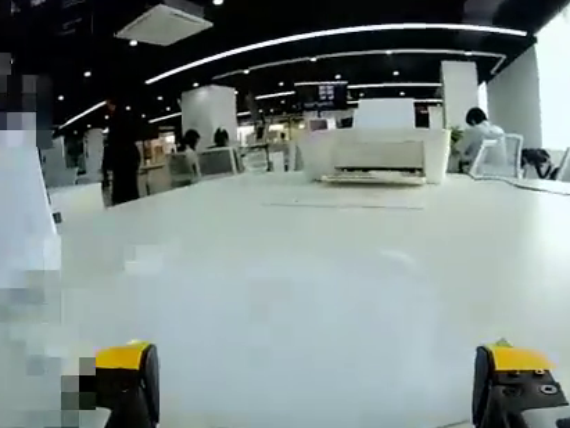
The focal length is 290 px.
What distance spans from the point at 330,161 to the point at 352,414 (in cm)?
75.2

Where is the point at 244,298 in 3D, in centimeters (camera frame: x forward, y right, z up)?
(20.9, -3.1, -6.2)

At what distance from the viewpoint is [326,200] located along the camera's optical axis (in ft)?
1.87

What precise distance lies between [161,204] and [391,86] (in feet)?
19.28

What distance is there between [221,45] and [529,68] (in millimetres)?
5074

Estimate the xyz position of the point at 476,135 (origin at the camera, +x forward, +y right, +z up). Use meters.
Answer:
(2.277, 1.806, 0.773)

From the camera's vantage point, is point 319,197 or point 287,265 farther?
point 319,197

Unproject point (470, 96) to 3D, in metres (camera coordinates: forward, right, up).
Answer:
(4.313, 3.405, 2.246)

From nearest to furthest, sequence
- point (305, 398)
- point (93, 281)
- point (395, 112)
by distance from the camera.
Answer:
point (305, 398) < point (93, 281) < point (395, 112)

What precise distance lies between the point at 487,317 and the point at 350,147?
0.68 m

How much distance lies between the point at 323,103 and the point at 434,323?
10.876 ft

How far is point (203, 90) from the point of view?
6.21 meters

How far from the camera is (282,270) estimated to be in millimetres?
257

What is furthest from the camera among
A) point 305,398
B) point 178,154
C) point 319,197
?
point 178,154

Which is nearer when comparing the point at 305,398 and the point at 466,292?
the point at 305,398

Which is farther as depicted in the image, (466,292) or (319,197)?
(319,197)

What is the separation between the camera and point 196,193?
2.606 feet

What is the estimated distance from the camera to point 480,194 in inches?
21.09

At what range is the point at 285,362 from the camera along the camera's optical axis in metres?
0.14

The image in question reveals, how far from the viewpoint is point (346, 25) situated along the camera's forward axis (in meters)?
3.51

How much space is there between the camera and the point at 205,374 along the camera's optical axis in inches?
5.10

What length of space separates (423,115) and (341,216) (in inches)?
230.45

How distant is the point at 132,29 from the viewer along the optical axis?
260.8cm
